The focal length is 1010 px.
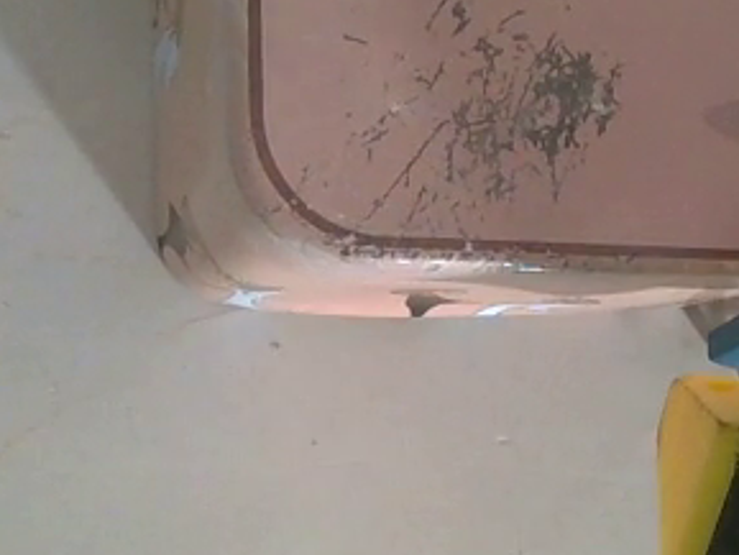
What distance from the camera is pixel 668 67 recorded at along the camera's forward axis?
0.137 meters

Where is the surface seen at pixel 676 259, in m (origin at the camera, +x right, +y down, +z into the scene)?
(0.042, -0.003, 0.134)

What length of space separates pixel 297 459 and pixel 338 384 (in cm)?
1.7

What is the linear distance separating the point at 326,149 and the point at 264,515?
9.8 centimetres

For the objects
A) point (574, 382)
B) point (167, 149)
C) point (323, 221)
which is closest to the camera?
point (323, 221)

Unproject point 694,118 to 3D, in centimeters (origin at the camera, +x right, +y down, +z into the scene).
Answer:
(4.5, -2.2, 13.7)

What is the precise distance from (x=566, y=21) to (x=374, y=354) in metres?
0.093

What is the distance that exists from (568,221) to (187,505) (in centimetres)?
10.1

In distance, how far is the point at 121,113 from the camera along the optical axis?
0.197 m

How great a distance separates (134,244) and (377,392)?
5.4cm

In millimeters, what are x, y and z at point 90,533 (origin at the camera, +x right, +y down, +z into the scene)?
(-49, 46, 188)

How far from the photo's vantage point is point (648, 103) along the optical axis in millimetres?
135

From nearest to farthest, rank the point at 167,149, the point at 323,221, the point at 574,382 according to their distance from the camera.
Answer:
the point at 323,221
the point at 167,149
the point at 574,382

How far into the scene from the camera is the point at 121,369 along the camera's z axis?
7.58 inches

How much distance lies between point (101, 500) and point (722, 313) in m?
0.135

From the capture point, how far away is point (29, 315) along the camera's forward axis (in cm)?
18.9

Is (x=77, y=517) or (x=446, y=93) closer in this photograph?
(x=446, y=93)

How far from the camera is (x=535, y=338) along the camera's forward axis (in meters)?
0.220

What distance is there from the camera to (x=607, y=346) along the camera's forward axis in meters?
0.225

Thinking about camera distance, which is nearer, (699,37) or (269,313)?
(699,37)

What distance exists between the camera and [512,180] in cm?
12.8

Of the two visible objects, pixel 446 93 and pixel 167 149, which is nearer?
pixel 446 93

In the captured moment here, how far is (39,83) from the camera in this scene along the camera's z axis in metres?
0.193
